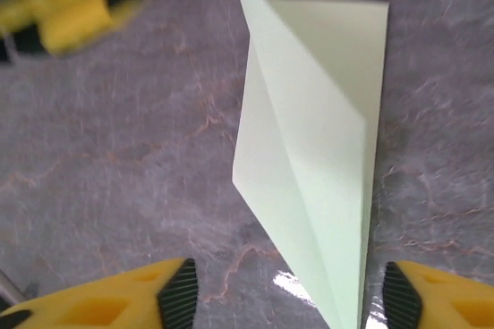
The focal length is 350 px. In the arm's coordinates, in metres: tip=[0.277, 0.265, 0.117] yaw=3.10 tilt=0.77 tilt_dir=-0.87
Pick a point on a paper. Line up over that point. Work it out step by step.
Paper: pixel (327, 50)
Going straight down, the gripper lands at: (399, 227)
Error right in the picture ~ -0.039 m
Error up in the picture ~ 0.099 m
Picture right, in the arm's axes = (cos(yaw), sin(yaw)) = (cos(3.10), sin(3.10)) = (-0.999, 0.042)
Picture up, in the arm's axes = (-sin(yaw), cos(yaw)) = (-0.042, -0.999)
Move = error right * picture right + error up * picture up = -0.039 * (-0.999, 0.042) + 0.099 * (-0.042, -0.999) = (0.035, -0.101) m
New position = tip + move = (0.277, 0.265) + (0.035, -0.101) = (0.312, 0.164) m
Length of the move = sqrt(0.035**2 + (-0.101)**2) = 0.107 m
Lined up already (within 0.02 m)? 0.107 >= 0.02, so no
